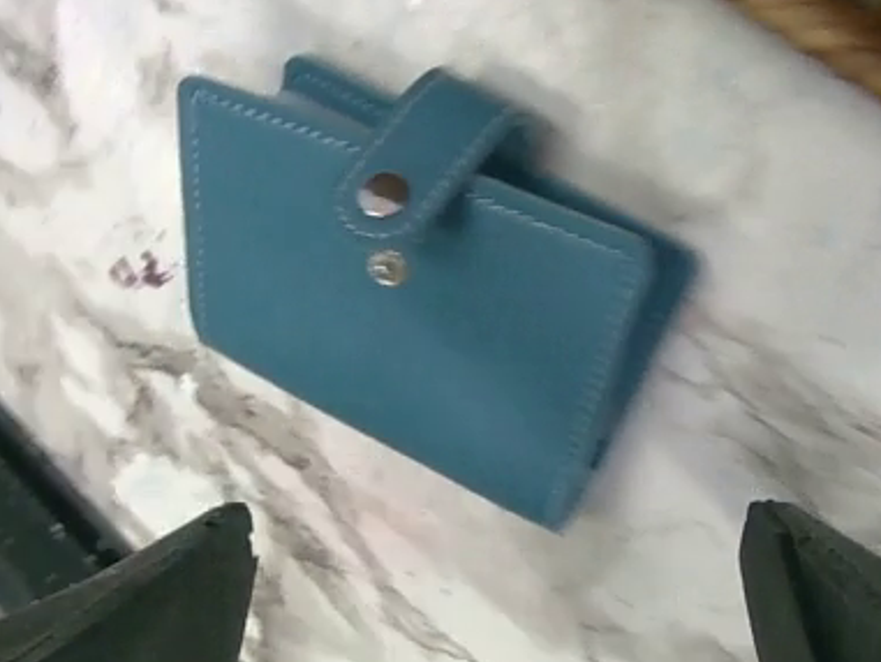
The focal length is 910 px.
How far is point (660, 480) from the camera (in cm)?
21.2
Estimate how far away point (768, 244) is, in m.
0.181
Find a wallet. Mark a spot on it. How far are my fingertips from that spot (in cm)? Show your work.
Where the fingertips would meet: at (503, 526), depth ≈ 14.9 cm
Wallet: at (389, 262), depth ≈ 18.6 cm
Forward = object depth - fingertip depth = 18.6 - 14.9 = 3.7 cm
Right of the fingertips ≈ -2.5 cm
Down from the fingertips ≈ -4.9 cm
Straight-line distance = √(forward² + right² + down²) = √(3.7² + (-2.5)² + (-4.9)²) = 6.6 cm
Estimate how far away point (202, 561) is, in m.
0.126
